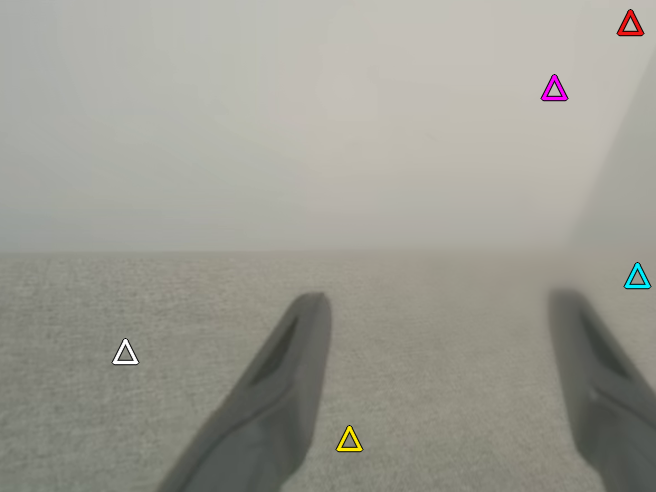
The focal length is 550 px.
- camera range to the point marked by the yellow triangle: 19.8 cm.
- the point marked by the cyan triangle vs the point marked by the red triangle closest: The point marked by the cyan triangle.
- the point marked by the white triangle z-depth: 22.8 cm.
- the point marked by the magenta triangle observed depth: 52.3 cm.
